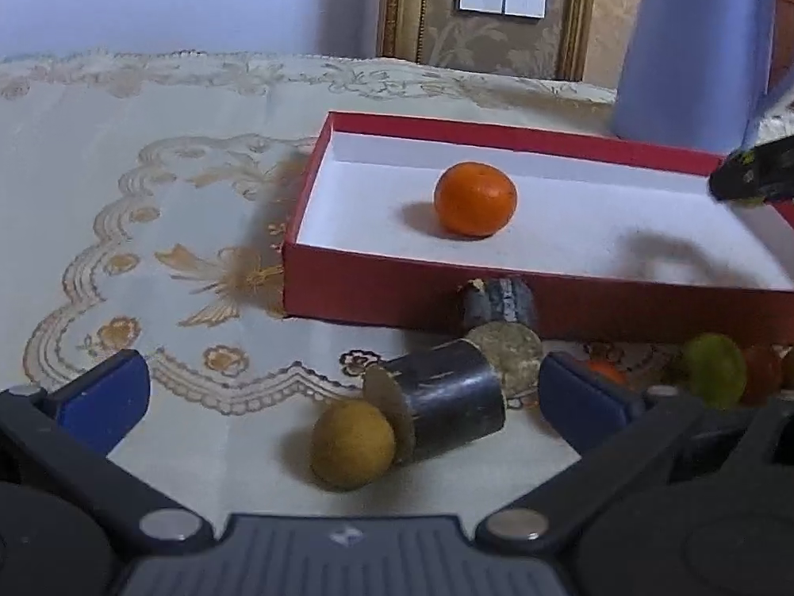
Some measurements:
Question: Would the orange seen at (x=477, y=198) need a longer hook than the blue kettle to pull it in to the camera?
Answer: no

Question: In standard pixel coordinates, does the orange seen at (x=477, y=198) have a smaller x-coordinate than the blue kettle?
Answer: yes

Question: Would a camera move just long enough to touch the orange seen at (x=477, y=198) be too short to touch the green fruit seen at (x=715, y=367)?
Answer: no

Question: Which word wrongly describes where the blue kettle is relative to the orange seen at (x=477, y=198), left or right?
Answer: left

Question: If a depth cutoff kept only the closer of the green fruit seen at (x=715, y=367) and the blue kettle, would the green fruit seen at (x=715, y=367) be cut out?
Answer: no

